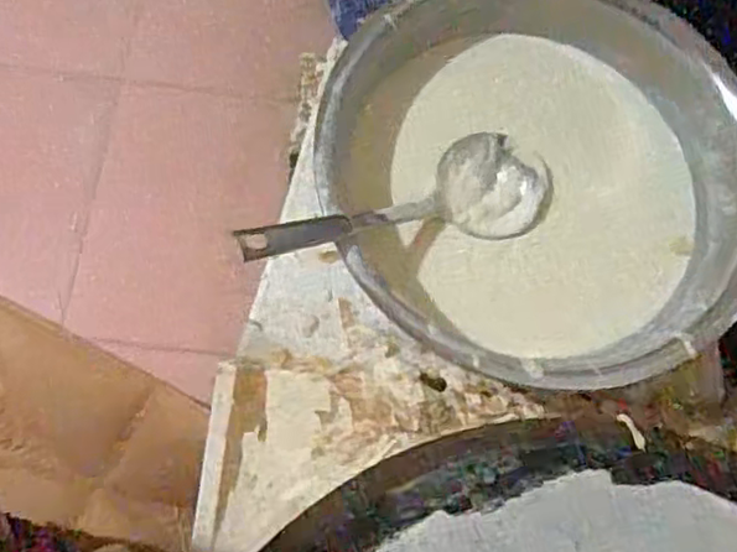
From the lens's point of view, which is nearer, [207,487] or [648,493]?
[648,493]

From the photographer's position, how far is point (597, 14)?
0.72m

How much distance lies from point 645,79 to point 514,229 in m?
0.19

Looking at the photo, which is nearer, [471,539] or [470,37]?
[471,539]

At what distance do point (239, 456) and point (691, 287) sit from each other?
45.2 centimetres

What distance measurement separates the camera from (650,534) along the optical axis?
0.47 meters

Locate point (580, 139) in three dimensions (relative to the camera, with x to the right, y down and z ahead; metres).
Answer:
(0.213, -0.140, 0.785)

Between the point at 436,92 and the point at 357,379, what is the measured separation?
0.30 meters

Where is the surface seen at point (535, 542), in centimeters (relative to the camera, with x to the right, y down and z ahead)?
(9.3, 14.6, 46.9)

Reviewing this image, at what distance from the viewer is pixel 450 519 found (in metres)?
0.47

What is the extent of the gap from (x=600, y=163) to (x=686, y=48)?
0.14 metres

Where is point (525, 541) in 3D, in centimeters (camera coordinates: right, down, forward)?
(8.7, 14.6, 46.9)

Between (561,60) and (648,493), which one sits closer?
(648,493)

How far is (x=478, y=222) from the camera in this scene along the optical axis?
756mm

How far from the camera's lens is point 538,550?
469 millimetres

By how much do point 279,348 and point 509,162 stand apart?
0.925 feet

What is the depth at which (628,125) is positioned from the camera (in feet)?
2.50

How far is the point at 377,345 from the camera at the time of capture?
746 mm

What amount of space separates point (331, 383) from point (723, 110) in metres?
0.44

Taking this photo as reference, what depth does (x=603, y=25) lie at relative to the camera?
72.3cm

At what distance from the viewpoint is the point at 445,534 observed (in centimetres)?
46.5
